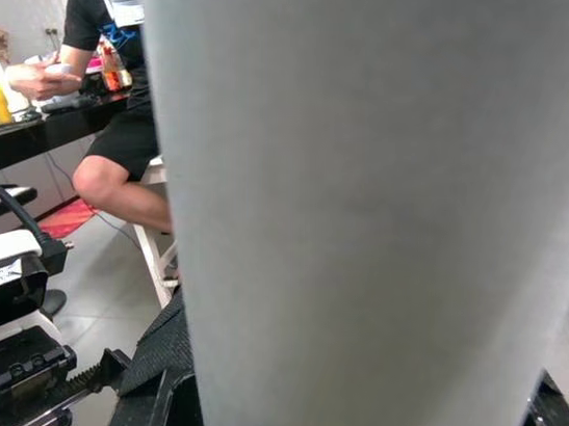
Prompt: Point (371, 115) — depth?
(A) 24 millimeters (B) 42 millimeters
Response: (B)

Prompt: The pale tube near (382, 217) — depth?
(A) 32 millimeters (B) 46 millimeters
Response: (B)

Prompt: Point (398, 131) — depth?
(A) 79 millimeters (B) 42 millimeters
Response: (B)

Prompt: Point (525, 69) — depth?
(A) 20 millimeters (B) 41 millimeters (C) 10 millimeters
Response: (B)

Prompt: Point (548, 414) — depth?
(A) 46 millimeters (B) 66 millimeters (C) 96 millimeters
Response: (B)

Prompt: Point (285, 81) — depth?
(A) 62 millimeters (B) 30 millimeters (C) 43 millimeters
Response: (C)

